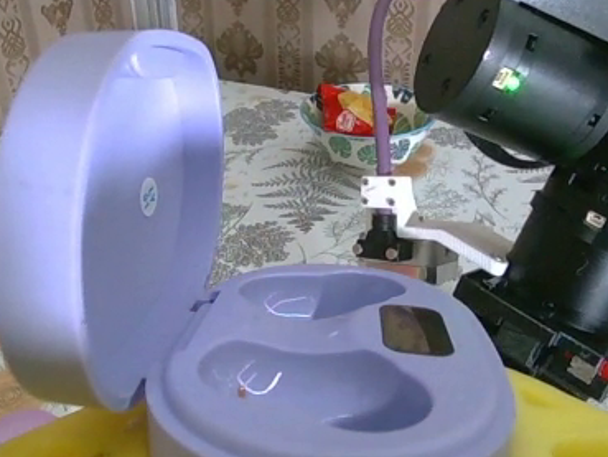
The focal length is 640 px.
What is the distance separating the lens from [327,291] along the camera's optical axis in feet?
0.318

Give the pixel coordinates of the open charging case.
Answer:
[318,405]

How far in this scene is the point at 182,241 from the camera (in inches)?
3.84

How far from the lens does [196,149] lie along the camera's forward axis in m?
0.098

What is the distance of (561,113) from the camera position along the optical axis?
0.219 meters

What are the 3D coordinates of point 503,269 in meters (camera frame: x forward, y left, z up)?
(0.275, -0.085, -0.017)

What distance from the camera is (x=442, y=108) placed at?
0.224 meters

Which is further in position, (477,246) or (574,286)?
(477,246)

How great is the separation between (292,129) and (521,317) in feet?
1.474

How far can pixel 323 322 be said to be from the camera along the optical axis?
0.265 ft

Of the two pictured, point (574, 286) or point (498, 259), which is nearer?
point (574, 286)

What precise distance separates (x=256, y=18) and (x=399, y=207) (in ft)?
1.833

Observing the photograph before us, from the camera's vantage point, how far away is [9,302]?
0.056m

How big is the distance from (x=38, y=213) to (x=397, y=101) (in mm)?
575

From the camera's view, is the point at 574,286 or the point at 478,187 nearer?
the point at 574,286

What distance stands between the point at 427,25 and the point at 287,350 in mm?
685

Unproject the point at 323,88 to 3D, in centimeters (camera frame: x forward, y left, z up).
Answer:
(58.5, -1.8, 13.0)

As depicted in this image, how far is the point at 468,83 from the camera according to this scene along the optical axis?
211 mm
